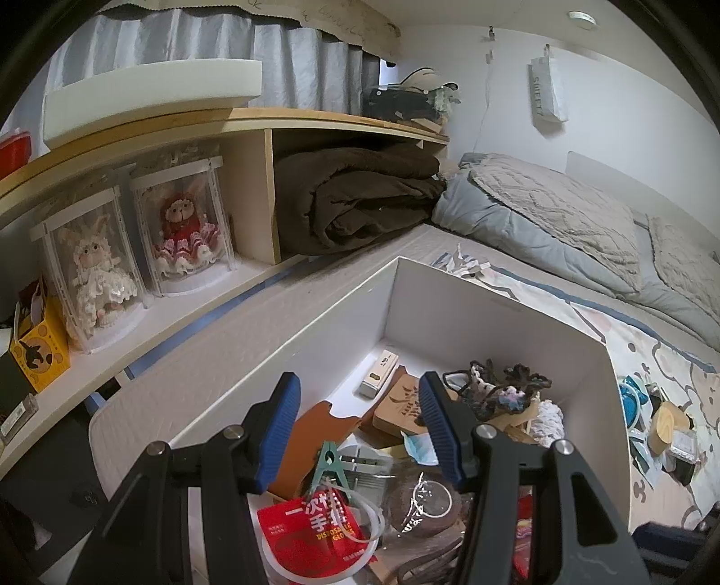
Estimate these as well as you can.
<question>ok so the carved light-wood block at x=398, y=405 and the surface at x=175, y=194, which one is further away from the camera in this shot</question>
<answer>The surface at x=175, y=194</answer>
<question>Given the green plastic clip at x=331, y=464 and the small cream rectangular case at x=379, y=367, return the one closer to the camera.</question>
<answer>The green plastic clip</answer>
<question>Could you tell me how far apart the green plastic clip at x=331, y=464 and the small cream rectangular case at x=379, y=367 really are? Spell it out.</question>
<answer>Thirteen centimetres</answer>
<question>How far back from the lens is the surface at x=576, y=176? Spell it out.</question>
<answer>Eighty centimetres</answer>
